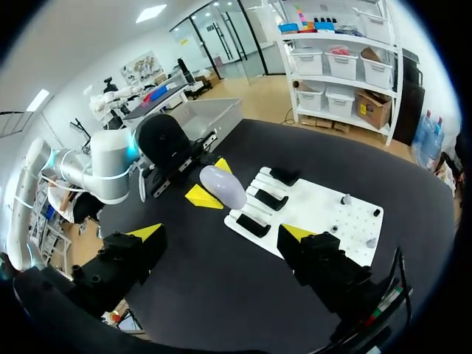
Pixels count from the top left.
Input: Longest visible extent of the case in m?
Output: 0.06 m, roughly.
